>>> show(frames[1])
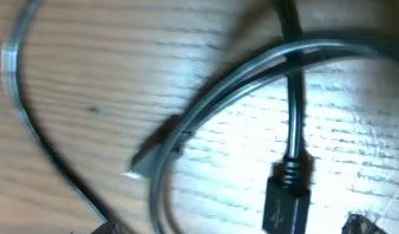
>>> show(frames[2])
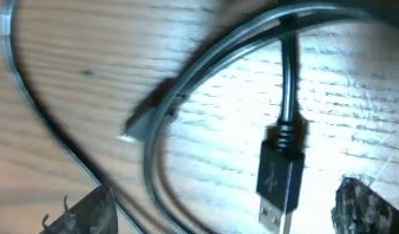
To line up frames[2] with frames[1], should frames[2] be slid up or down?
down
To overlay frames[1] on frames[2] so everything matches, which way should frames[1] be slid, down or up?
up
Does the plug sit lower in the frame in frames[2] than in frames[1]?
no
